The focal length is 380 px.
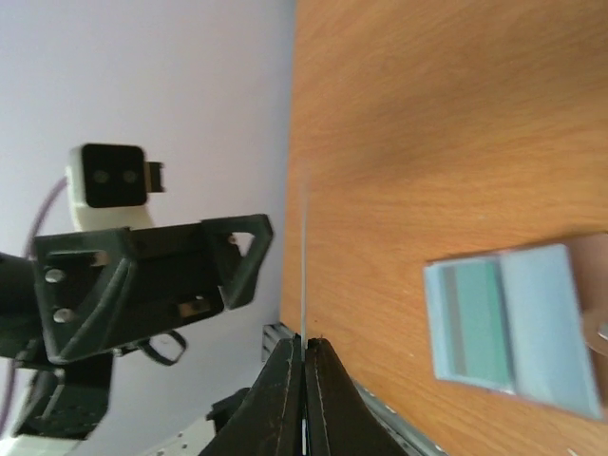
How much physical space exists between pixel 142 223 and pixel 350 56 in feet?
1.234

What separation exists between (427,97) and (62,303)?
1.099ft

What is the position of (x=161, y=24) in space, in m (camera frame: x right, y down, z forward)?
(-0.258, -0.370, 0.680)

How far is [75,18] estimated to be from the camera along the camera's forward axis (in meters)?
0.628

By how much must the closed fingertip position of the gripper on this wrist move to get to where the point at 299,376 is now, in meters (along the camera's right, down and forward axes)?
(-0.001, -0.004, -0.021)

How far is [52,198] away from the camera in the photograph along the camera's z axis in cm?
62.1

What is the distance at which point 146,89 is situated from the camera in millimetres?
676

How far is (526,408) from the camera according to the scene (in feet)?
0.821

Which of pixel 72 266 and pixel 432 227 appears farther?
pixel 432 227

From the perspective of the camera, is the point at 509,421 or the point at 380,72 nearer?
the point at 509,421

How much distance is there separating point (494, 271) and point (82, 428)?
35.3 cm

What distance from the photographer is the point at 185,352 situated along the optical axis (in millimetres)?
726

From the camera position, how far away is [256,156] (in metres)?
0.757

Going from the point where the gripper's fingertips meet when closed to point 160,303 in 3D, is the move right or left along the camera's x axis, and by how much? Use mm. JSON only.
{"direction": "left", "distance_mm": 87}

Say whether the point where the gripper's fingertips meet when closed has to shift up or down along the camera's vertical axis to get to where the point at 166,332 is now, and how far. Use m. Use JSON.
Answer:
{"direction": "down", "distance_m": 0.031}

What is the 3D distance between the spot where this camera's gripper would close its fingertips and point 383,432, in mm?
43

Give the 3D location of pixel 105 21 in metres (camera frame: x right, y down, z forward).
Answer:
(-0.341, -0.356, 0.645)

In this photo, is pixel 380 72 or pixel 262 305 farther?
pixel 262 305

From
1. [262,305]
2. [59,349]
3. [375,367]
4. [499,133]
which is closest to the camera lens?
[59,349]

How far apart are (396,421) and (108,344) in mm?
306

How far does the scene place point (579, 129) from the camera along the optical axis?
22.7 cm

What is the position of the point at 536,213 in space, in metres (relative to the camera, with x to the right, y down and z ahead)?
(0.159, -0.008, 0.250)

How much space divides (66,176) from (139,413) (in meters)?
0.452

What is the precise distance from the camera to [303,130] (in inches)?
25.21

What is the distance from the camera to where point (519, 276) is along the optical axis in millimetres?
247

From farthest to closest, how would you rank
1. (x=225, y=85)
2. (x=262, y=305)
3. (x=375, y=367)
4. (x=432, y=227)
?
(x=262, y=305), (x=225, y=85), (x=375, y=367), (x=432, y=227)

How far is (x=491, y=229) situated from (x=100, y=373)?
0.328m
